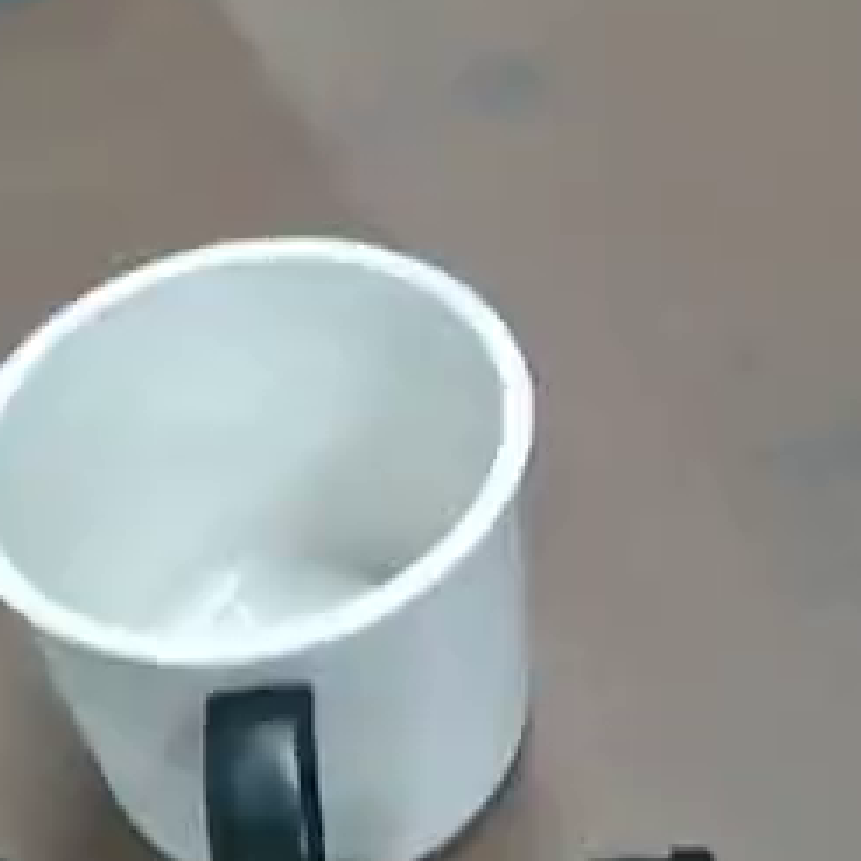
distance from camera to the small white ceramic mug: 11.1 inches
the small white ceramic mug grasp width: 3.3 inches
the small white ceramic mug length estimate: 4.6 inches
